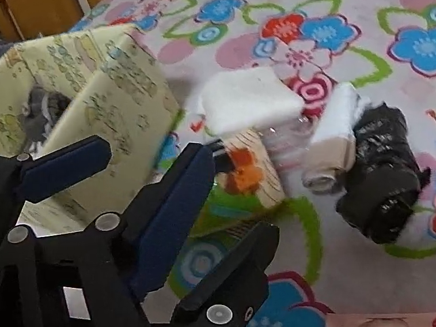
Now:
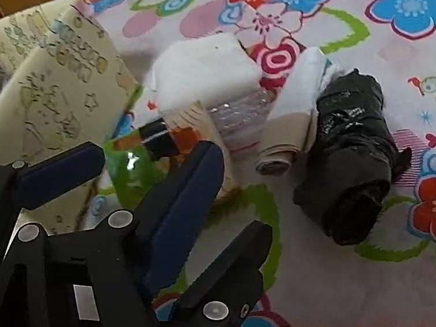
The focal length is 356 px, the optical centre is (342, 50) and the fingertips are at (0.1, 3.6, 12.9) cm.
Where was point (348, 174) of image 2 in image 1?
[383, 187]
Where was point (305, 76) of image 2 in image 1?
[341, 107]
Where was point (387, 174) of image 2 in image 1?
[417, 185]
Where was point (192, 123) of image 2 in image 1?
[248, 145]
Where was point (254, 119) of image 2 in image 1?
[298, 142]
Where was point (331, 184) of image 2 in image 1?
[369, 195]
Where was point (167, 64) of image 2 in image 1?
[216, 93]
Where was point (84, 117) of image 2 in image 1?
[136, 135]
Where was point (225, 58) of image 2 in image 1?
[269, 89]
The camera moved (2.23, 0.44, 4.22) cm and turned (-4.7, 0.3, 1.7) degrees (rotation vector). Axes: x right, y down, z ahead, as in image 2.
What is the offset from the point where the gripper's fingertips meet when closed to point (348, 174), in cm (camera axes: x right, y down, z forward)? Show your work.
In image 1: (383, 187)
Lens distortion: too large to triangulate
Depth by eye ≈ 14.1 cm
Right of the camera ≈ 0.2 cm
Down from the camera ≈ 5.1 cm
From the fingertips = (right, down, depth) - fingertips = (0.2, 5.1, 14.1) - (0.1, 3.6, 12.9) = (0.1, 1.5, 1.2) cm
If I closed now, would that point be between the fingertips? maybe
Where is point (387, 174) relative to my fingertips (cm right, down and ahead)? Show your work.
In image 1: (417, 185)
Lens distortion: too large to triangulate
Depth by eye ≈ 14.1 cm
Right of the camera ≈ 1.8 cm
Down from the camera ≈ 5.2 cm
From the fingertips = (right, down, depth) - fingertips = (1.8, 5.2, 14.1) - (0.1, 3.6, 12.9) = (1.7, 1.6, 1.2) cm
If I closed now, would that point be between the fingertips? maybe
